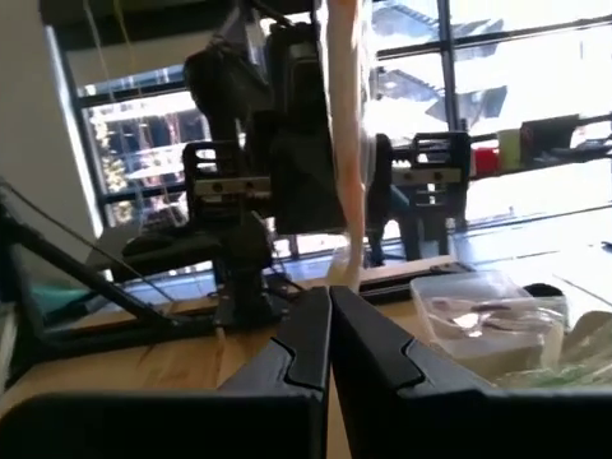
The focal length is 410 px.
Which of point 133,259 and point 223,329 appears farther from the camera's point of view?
point 133,259

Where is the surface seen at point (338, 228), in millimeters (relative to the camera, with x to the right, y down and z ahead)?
(16, 0, 208)

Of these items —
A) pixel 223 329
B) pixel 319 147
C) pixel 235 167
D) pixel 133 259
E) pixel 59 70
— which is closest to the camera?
pixel 319 147

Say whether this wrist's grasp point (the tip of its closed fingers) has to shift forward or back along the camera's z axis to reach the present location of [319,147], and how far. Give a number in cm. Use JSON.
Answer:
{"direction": "forward", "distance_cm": 13.4}

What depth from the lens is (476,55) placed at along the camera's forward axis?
3414 millimetres

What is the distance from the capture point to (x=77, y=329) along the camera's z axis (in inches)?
27.99

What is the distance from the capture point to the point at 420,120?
350.5cm

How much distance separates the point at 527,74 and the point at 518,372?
378.3cm

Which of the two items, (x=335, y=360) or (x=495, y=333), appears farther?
(x=495, y=333)

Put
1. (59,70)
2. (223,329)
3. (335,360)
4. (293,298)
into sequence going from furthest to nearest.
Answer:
1. (59,70)
2. (293,298)
3. (223,329)
4. (335,360)

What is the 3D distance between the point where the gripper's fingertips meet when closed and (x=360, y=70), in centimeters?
7.1

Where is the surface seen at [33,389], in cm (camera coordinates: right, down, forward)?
(-38.3, 22.5, 56.9)

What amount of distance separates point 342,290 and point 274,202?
15.5 cm

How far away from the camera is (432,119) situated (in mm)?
3506

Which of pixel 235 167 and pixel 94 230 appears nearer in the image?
pixel 235 167

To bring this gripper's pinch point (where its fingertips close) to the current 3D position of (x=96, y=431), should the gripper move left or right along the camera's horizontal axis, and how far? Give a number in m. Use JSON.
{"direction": "left", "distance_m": 0.025}

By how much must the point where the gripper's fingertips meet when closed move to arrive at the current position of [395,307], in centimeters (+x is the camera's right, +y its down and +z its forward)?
(13.4, 10.5, 55.1)

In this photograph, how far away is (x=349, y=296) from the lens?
97 mm

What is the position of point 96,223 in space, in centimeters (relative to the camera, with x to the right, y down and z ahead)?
(-171.1, -4.8, 332.9)

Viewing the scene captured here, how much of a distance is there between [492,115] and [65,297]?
3706mm

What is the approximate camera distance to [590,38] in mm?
3441

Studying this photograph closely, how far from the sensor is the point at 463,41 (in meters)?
3.393

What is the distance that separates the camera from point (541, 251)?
122.16 inches

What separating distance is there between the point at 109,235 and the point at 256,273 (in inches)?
32.15

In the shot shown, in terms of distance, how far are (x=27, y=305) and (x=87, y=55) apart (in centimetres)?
315.7

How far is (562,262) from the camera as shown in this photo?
285.3cm

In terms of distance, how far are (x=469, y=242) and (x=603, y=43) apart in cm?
196.2
